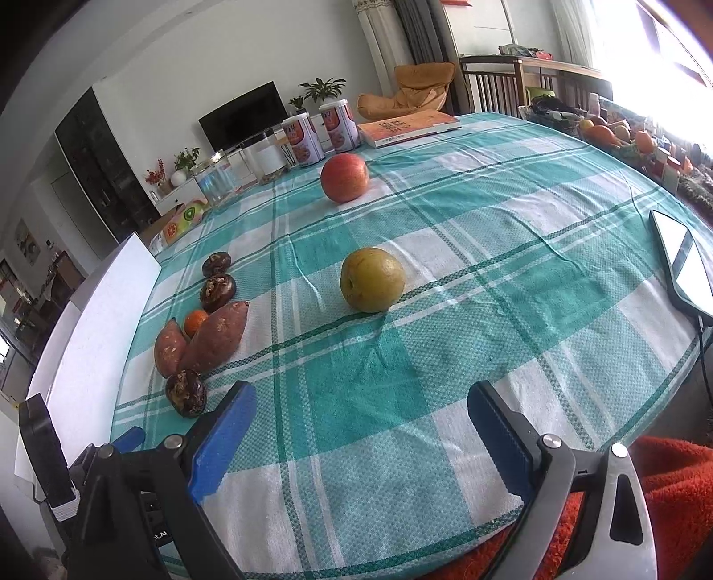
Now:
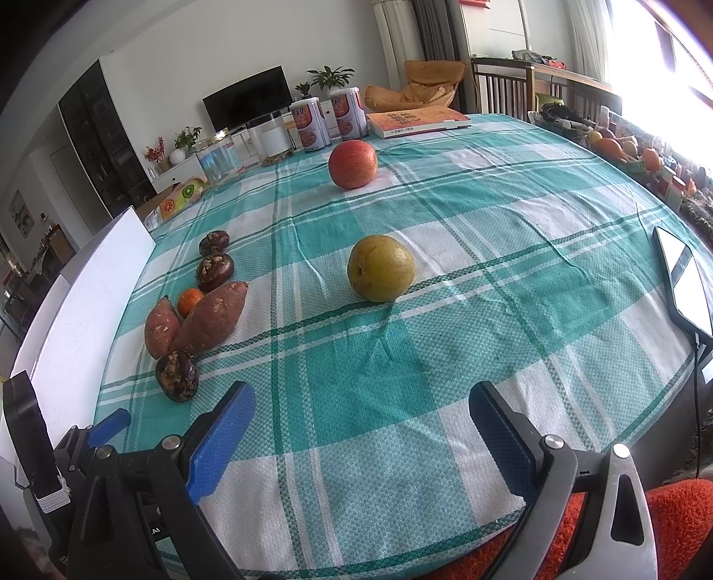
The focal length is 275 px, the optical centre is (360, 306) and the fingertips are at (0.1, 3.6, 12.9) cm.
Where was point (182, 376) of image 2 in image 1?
[191, 393]
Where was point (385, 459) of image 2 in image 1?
[381, 463]
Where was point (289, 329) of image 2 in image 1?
[289, 343]
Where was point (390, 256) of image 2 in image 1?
[378, 268]
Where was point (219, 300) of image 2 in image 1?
[222, 320]
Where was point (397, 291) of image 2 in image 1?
[389, 300]
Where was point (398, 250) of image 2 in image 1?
[386, 260]
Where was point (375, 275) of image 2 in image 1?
[365, 287]
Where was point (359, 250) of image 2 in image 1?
[349, 263]
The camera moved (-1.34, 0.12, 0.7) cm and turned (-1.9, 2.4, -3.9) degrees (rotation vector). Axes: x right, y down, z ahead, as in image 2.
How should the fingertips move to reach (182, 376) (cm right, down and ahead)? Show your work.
Match in image 1: (191, 393)
Lens distortion: too large to triangulate
Depth by eye ≈ 17.2 cm
Right of the camera ≈ -13.6 cm
Down from the camera ≈ 5.3 cm
Offset = (right, down, depth) - fingertips = (-13.6, 5.3, 17.2) - (0.1, 3.6, 12.9) = (-13.7, 1.7, 4.3) cm
Would the fingertips close on that exact spot? no
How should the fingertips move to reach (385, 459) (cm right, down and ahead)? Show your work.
Match in image 1: (381, 463)
Lens distortion: significant, but it mostly cancels in the depth
With the camera's turn undone = (381, 463) rotated by (1.9, -2.4, 3.9) degrees = (359, 452)
Shift in x = 359 - 385 = -26 px
Pixels from centre = 359 - 360 = -1 px
Depth = (focal length · move right - pixels from centre · move ahead) / shift = (275 · (-1.34) - (-1) · 0.7) / (-26) = (-368.5 - (-0.7)) / (-26) = -367.8 / (-26) = 14.1 cm
Right of the camera ≈ 1.4 cm
Down from the camera ≈ 8.8 cm
Offset = (right, down, depth) - fingertips = (1.4, 8.8, 14.1) - (0.1, 3.6, 12.9) = (1.3, 5.2, 1.2) cm
Would the fingertips close on that exact spot? no
